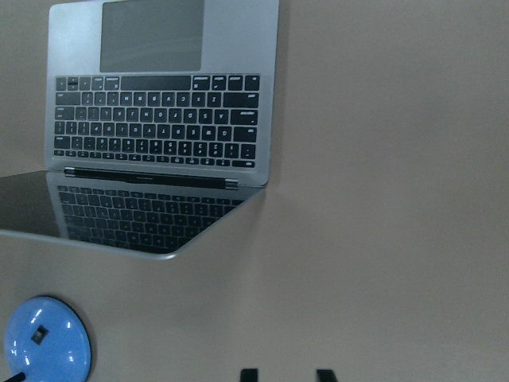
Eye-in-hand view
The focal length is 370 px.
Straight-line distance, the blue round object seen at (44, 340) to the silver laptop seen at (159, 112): 0.341 m.
